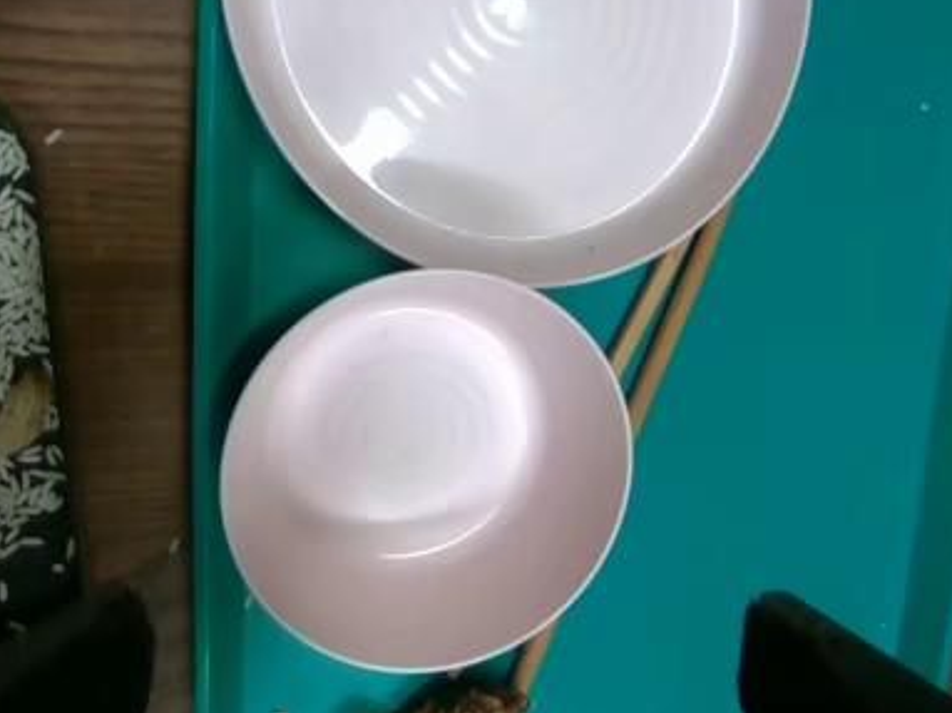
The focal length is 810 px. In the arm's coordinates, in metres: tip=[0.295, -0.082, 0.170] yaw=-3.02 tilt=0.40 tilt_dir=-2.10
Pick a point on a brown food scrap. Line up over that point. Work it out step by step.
Brown food scrap: at (18, 423)
Where the gripper would land: (317, 372)
Error right in the picture ≈ -0.088 m
Error up in the picture ≈ -0.014 m
Picture right, in the arm's axes = (cos(yaw), sin(yaw)) = (cos(-3.02), sin(-3.02)) = (-0.993, -0.121)
Picture up, in the arm's axes = (-sin(yaw), cos(yaw)) = (0.121, -0.993)
Move = error right · picture right + error up · picture up = -0.088 · (-0.993, -0.121) + (-0.014) · (0.121, -0.993) = (0.086, 0.025) m
Goal = tip + move = (0.295, -0.082) + (0.086, 0.025) = (0.381, -0.057) m
Distance to move = √(0.086² + 0.025²) = 0.090 m
Lined up to begin with (within 0.02 m)? 0.090 ≥ 0.02, so no
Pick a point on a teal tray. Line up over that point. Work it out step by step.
Teal tray: at (814, 438)
Where the gripper would land: (317, 372)
Error right in the picture ≈ 0.193 m
Error up in the picture ≈ -0.036 m
Picture right, in the arm's axes = (cos(yaw), sin(yaw)) = (cos(-3.02), sin(-3.02)) = (-0.993, -0.121)
Picture up, in the arm's axes = (-sin(yaw), cos(yaw)) = (0.121, -0.993)
Move = error right · picture right + error up · picture up = 0.193 · (-0.993, -0.121) + (-0.036) · (0.121, -0.993) = (-0.196, 0.012) m
Goal = tip + move = (0.295, -0.082) + (-0.196, 0.012) = (0.099, -0.070) m
Distance to move = √((-0.196)² + 0.012²) = 0.196 m
Lined up to begin with (within 0.02 m)? 0.196 ≥ 0.02, so no
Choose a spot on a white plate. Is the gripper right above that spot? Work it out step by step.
White plate: at (523, 48)
Where the gripper would land: (317, 372)
Error right in the picture ≈ 0.068 m
Error up in the picture ≈ 0.103 m
Picture right, in the arm's axes = (cos(yaw), sin(yaw)) = (cos(-3.02), sin(-3.02)) = (-0.993, -0.121)
Picture up, in the arm's axes = (-sin(yaw), cos(yaw)) = (0.121, -0.993)
Move = error right · picture right + error up · picture up = 0.068 · (-0.993, -0.121) + 0.103 · (0.121, -0.993) = (-0.055, -0.111) m
Goal = tip + move = (0.295, -0.082) + (-0.055, -0.111) = (0.240, -0.193) m
Distance to move = √((-0.055)² + (-0.111)²) = 0.124 m
Lined up (within 0.02 m)? 0.124 ≥ 0.02, so no
